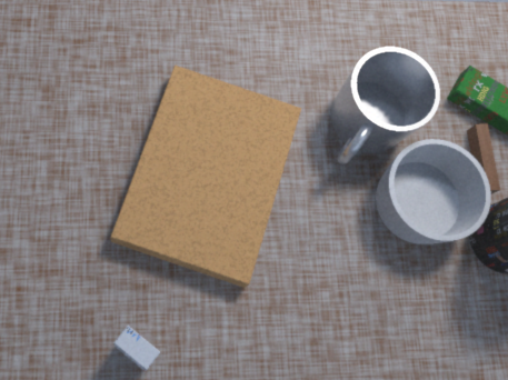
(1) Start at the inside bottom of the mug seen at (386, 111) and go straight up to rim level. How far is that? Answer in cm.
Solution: 6 cm
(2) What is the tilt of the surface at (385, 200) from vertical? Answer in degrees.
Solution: 6°
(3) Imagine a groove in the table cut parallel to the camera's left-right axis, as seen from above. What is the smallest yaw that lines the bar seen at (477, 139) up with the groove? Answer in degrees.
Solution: 85°
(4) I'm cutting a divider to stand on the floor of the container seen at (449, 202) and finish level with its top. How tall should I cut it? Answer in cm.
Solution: 4 cm
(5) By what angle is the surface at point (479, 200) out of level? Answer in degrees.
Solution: 84°
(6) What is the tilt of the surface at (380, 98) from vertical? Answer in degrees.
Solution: 90°
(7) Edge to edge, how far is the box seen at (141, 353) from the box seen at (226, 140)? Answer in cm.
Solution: 7 cm
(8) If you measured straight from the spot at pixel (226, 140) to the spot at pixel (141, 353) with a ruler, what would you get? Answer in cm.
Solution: 21 cm
